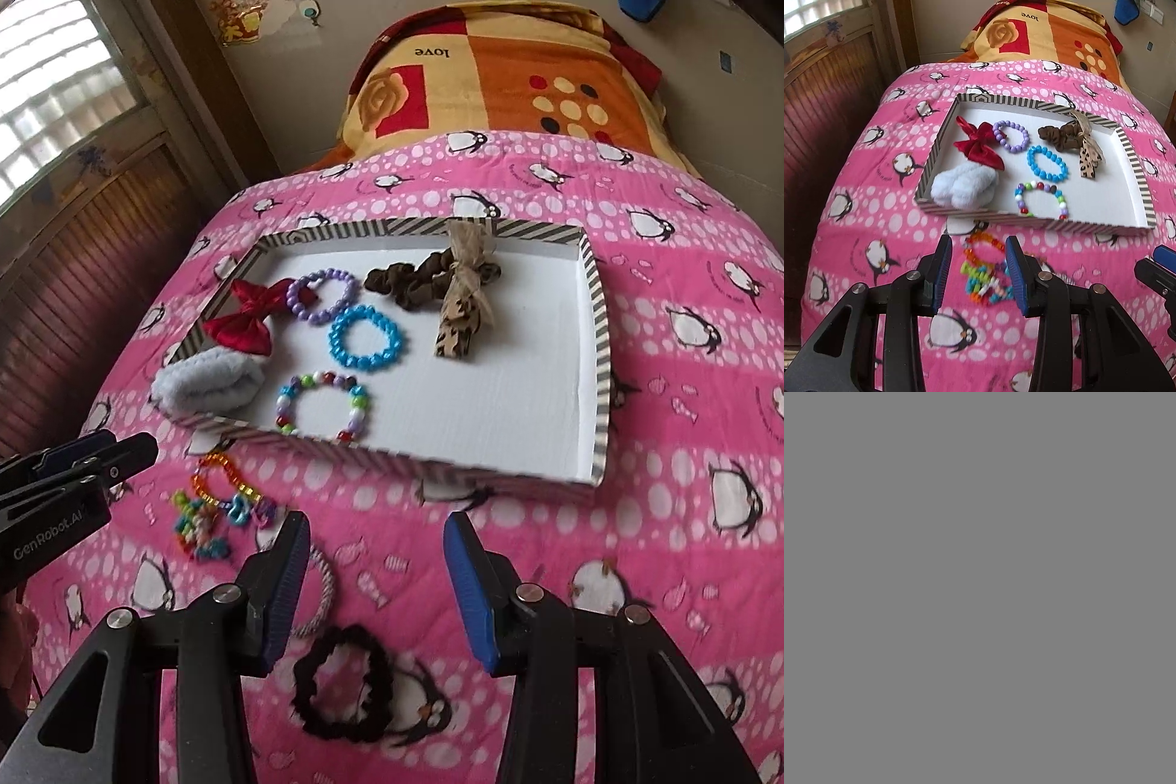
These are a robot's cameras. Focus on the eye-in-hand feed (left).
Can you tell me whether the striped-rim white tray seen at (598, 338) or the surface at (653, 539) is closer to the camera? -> Should be the surface at (653, 539).
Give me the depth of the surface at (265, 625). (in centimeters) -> Roughly 6.5cm.
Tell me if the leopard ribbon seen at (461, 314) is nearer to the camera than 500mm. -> yep
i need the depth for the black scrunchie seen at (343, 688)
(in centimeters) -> Looks like 14.9cm.
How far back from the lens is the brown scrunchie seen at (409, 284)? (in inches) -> Roughly 11.2in.
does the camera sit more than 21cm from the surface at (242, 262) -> yep
